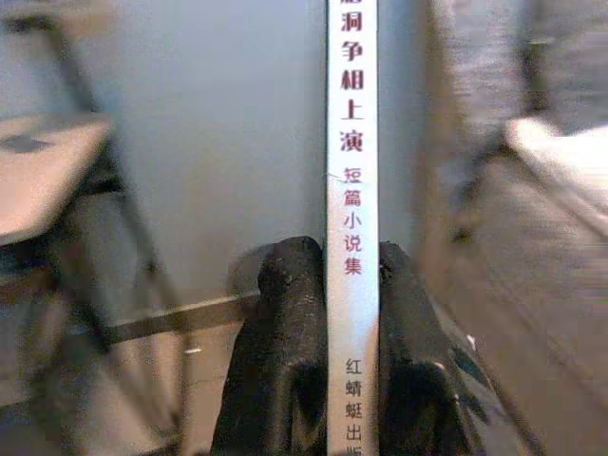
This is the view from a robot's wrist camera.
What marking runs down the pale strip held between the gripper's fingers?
A column of Chinese characters

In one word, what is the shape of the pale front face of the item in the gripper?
Rectangular

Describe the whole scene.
Two black gripper fingers hold a slim book upright, with its white spine facing the camera. The background is blurry, with a pale blue-grey surface behind, part of a light tabletop on dark legs at the left, and grey, fabric-like surfaces at the right. A light floor can be seen below.

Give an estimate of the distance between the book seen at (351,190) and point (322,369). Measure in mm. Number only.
31

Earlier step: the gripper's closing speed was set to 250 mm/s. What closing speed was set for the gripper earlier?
250 mm/s

